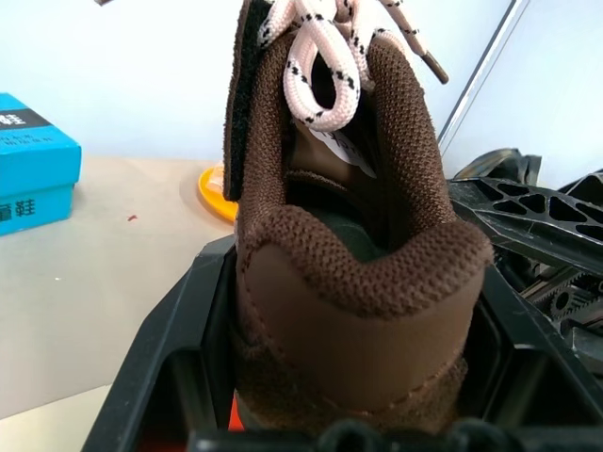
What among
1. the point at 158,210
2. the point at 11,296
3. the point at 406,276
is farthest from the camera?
the point at 158,210

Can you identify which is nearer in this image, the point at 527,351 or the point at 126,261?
the point at 527,351

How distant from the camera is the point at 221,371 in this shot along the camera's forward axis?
0.217ft

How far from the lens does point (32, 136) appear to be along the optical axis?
343mm

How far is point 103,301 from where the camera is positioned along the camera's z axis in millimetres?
332

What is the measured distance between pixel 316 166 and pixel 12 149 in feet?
1.134

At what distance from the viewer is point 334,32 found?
2.67 inches

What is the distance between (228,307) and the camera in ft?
0.233

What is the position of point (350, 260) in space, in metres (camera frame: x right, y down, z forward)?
(0.007, 0.005, 0.057)

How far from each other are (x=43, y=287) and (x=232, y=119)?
33.6cm

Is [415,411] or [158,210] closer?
[415,411]

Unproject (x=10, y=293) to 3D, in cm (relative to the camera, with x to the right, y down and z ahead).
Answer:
(-24.4, 5.6, 30.7)

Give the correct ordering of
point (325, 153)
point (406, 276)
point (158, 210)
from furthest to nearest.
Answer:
point (158, 210)
point (325, 153)
point (406, 276)

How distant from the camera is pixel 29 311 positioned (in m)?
0.299

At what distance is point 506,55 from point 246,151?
1255 mm

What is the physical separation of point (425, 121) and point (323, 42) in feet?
0.077

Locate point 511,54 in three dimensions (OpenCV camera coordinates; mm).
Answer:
(602, -498, 1059)

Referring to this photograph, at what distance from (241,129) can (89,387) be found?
0.273m

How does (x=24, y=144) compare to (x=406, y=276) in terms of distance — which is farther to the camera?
(x=24, y=144)

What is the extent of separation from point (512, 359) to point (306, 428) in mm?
37

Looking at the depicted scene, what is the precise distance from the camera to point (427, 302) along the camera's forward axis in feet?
0.177

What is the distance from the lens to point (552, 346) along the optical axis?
60 millimetres

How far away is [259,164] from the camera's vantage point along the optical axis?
7.0 centimetres
